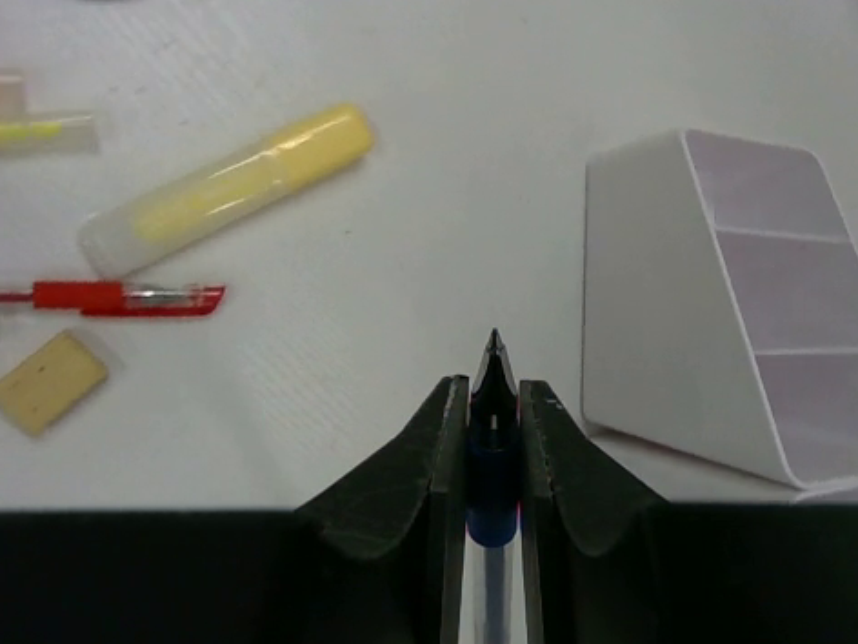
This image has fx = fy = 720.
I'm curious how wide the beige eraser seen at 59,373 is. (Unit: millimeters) About 22 millimeters across.
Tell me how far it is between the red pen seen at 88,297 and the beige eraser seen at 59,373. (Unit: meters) Approximately 0.03 meters.
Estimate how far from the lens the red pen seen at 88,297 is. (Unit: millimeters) Close to 260 millimeters.
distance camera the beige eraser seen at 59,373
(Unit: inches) I'd estimate 10 inches.
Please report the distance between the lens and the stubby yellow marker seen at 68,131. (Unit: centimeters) I'd estimate 26 centimeters.
